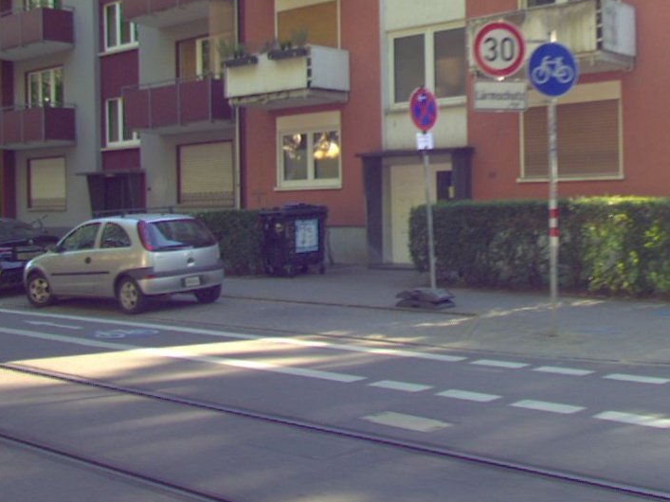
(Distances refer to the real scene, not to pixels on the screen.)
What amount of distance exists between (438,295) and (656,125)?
4.57 meters

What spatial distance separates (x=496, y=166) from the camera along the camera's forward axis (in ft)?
57.8

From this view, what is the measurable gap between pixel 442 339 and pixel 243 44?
13540mm

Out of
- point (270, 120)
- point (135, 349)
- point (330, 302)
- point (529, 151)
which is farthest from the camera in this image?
point (270, 120)

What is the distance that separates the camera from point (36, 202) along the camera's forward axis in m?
30.4

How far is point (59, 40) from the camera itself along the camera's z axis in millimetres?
27962

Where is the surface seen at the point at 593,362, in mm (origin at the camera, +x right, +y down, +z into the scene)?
(2520, 1047, 9154)

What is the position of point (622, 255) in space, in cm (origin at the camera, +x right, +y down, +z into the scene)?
(405, 6, 1321)

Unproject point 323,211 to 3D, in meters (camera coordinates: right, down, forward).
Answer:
(-0.23, -0.84, 20.77)

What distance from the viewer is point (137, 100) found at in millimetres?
24283

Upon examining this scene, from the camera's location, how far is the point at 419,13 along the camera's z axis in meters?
19.0

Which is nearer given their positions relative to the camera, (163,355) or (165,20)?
(163,355)

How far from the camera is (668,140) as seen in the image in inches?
602

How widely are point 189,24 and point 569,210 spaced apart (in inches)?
532

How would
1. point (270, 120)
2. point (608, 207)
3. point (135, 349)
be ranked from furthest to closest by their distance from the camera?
point (270, 120), point (608, 207), point (135, 349)

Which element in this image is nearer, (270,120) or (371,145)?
(371,145)

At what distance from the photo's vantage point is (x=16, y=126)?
28.6 meters

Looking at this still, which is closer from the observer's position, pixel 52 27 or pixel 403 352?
pixel 403 352

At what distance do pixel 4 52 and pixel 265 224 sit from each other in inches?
585

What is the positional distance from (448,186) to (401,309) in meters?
7.84

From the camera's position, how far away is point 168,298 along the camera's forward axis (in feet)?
45.7

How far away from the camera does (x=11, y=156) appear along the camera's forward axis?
30.2 meters

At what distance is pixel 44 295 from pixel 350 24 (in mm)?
8617
